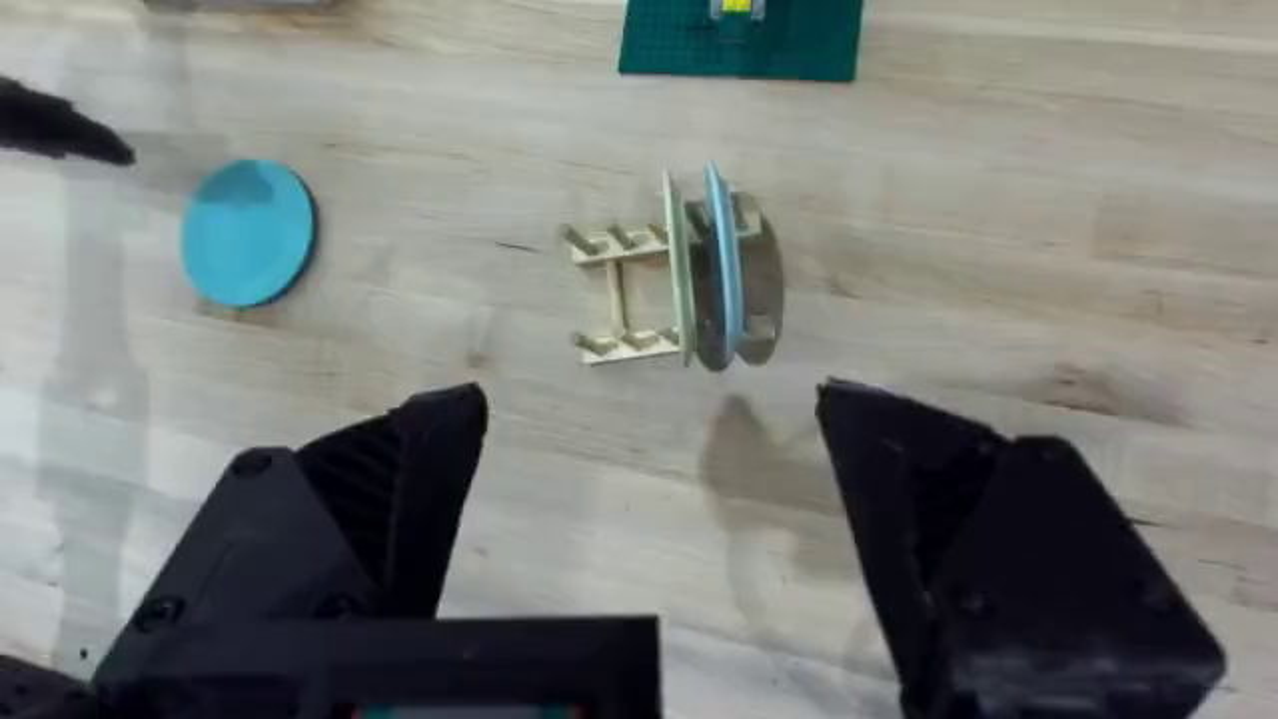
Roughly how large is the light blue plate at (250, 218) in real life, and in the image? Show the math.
Real size ≈ 11.5 cm
Edge pixels: (248, 160), (248, 306)
Size in the image = 306 - 160 = 146 px
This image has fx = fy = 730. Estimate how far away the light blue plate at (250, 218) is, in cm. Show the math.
Distance = focal length * real size / size in the image = 730 * 11.5 / 146 = 57.5 cm
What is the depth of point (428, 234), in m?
0.530
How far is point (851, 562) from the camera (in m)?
0.446
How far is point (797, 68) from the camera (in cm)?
48.3
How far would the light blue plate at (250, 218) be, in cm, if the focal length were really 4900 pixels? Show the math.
Distance = focal length * real size / size in the image = 4900 * 11.5 / 146 = 386.0 cm
